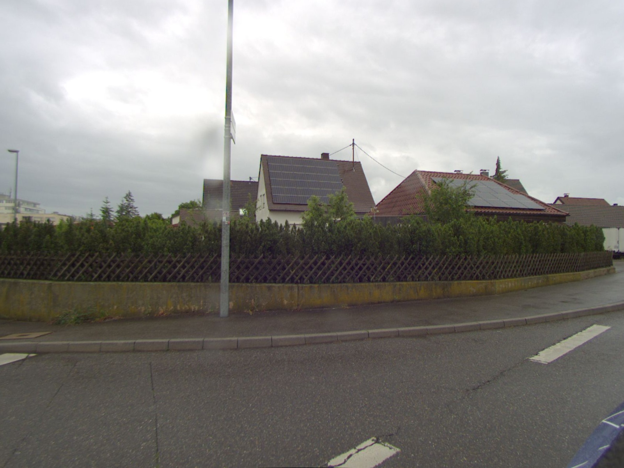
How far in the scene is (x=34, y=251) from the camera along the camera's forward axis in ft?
26.5

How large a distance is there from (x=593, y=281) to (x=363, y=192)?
74.8 ft

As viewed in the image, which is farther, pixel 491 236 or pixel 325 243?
pixel 491 236

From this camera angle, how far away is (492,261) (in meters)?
9.72

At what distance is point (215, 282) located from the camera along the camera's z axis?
775cm

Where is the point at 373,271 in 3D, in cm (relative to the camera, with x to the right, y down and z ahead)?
(132, 77, 843)

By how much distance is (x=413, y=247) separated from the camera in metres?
8.84

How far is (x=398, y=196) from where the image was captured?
22750 millimetres

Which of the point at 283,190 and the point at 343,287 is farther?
the point at 283,190

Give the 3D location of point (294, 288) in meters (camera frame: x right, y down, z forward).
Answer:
(-0.36, 1.05, 7.76)

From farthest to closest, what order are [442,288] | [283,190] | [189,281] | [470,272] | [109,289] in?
[283,190] > [470,272] > [442,288] > [189,281] > [109,289]

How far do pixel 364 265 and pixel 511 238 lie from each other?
4873mm

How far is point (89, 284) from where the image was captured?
25.3ft

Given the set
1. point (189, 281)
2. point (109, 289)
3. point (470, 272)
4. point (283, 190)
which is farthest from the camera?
point (283, 190)

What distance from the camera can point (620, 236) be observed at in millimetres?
30769

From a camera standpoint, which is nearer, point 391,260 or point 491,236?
point 391,260

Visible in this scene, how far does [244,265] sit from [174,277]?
153cm

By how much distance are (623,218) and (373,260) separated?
123 feet

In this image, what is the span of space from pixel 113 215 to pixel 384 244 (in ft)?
121

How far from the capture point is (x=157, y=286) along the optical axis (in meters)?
7.70

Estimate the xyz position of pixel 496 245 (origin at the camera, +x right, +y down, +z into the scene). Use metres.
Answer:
(4.68, 0.27, 9.94)

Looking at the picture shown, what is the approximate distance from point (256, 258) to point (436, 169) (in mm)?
17511

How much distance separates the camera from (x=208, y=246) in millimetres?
8144
